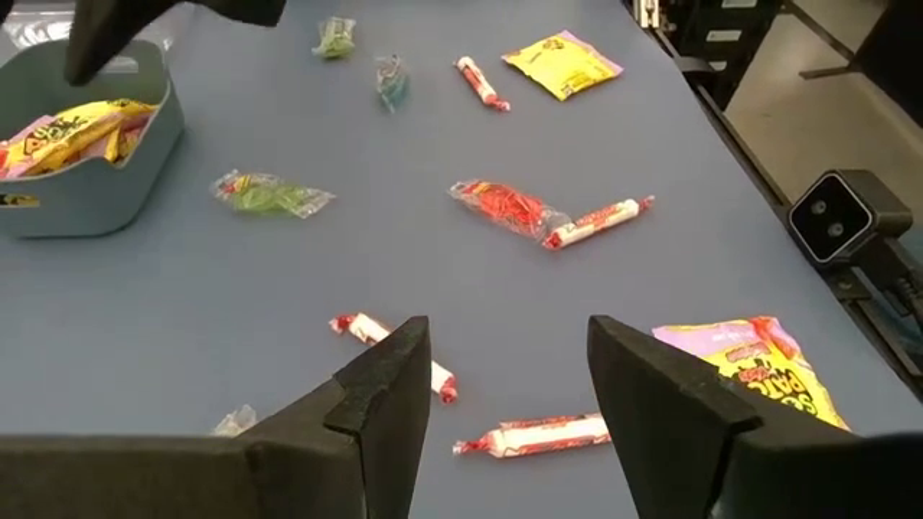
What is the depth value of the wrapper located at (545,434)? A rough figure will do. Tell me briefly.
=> Close to 9 inches.
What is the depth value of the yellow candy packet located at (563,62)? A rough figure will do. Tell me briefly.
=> Close to 17 inches.
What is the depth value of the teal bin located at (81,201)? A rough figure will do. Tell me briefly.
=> Close to 11 inches.
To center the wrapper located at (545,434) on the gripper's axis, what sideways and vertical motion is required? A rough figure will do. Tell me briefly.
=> Move 1 inch right and 4 inches down.
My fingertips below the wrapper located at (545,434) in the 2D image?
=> No.
